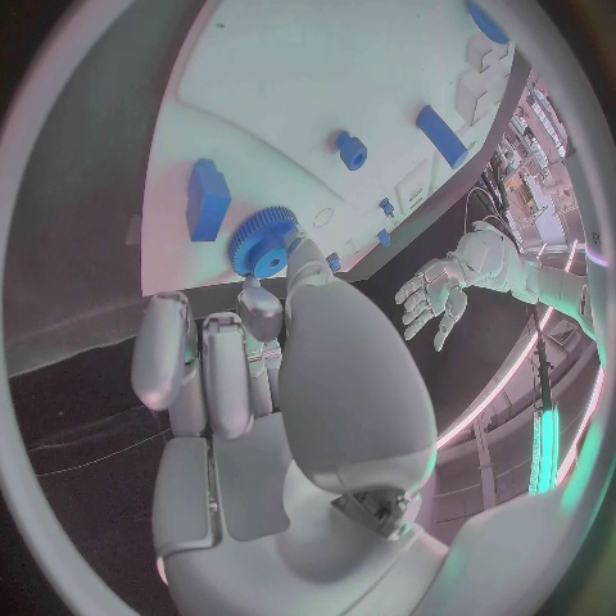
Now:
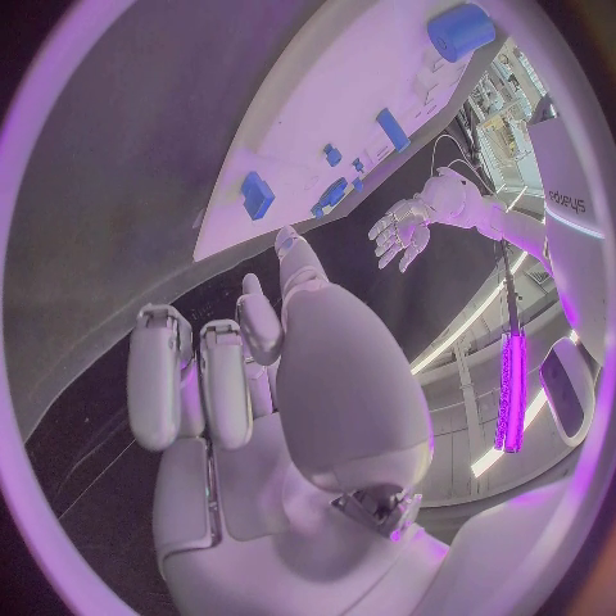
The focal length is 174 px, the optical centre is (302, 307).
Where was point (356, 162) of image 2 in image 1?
[384, 203]
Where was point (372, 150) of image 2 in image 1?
[405, 191]
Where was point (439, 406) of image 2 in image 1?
[454, 488]
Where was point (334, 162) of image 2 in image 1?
[353, 160]
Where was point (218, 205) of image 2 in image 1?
[156, 213]
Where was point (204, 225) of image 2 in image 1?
[142, 243]
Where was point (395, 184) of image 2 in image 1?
[422, 248]
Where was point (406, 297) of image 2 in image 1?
[427, 371]
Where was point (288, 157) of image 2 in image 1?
[265, 133]
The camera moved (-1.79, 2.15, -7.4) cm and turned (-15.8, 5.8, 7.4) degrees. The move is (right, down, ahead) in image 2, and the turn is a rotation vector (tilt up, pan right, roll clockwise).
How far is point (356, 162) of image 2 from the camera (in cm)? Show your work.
Match in image 1: (384, 203)
Lens distortion: too large to triangulate
Estimated depth ≈ 23.4 cm
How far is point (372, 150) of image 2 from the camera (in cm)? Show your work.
Match in image 1: (405, 191)
Lens distortion: too large to triangulate
Estimated depth ≈ 22.4 cm
